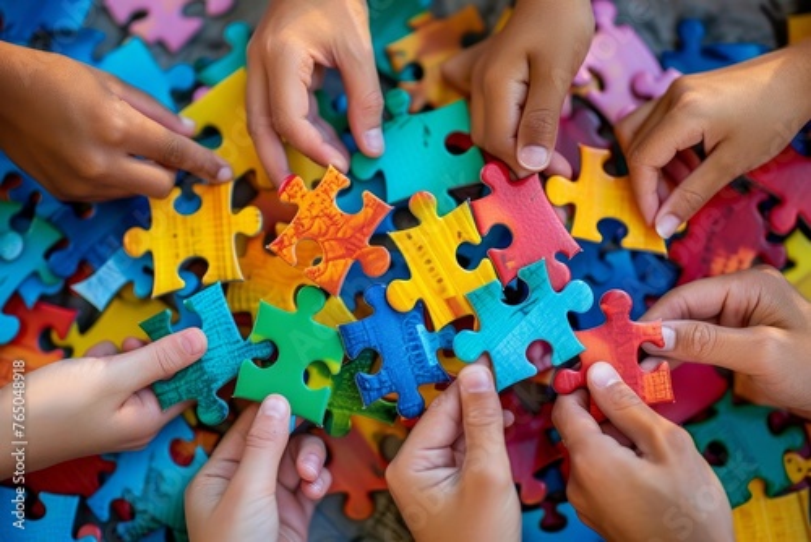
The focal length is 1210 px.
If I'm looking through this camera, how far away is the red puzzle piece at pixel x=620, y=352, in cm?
51.7 centimetres
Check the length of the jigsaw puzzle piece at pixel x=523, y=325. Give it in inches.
2.4 inches
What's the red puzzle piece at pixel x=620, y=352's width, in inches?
1.9 inches
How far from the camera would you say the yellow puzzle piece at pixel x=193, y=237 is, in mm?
549 millimetres
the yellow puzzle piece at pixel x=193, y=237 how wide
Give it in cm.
6.2 centimetres
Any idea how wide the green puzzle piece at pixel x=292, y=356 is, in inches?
2.1 inches
